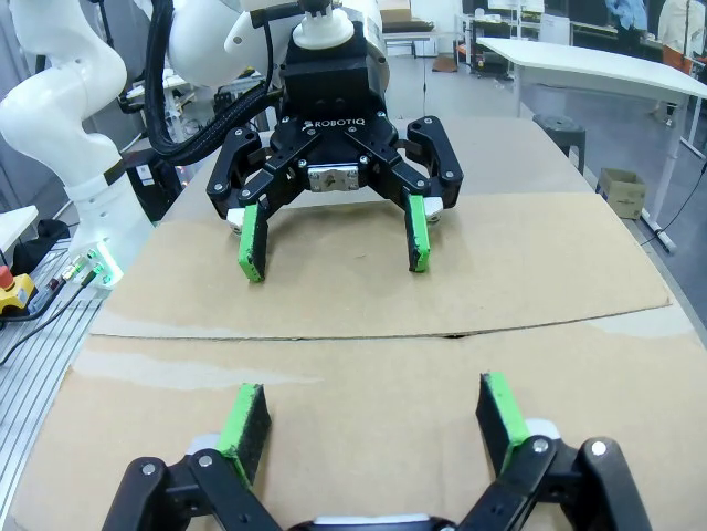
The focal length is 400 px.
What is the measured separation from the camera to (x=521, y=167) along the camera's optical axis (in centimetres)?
51.8

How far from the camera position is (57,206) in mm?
2814

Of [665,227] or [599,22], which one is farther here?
[599,22]

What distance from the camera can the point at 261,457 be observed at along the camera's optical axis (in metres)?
0.137

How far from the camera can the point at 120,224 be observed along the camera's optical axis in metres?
0.572

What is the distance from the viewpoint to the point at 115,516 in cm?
7.6

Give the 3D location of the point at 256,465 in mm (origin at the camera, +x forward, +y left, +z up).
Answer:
(122, 33, -64)

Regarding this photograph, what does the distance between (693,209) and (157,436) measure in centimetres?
255.1

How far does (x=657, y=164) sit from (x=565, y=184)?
2.642 m

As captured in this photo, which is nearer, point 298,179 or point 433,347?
point 433,347

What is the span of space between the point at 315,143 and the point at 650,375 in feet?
0.753

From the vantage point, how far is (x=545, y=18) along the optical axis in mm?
3615

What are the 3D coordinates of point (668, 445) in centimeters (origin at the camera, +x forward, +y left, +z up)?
(11.7, -12.9, -7.0)

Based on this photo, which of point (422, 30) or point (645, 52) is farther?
point (645, 52)

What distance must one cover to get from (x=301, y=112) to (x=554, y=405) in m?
0.228

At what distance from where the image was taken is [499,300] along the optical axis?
0.182 m

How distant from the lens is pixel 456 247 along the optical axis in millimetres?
248

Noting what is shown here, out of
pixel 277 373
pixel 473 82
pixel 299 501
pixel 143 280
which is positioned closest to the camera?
pixel 299 501

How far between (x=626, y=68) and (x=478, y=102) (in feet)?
6.673

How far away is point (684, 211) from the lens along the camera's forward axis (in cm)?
164.4

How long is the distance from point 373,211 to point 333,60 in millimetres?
113

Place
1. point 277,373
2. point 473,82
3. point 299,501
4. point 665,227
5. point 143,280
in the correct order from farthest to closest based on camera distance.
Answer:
1. point 473,82
2. point 665,227
3. point 143,280
4. point 277,373
5. point 299,501

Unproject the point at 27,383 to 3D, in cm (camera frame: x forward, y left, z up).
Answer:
(46.4, 51.8, -17.1)
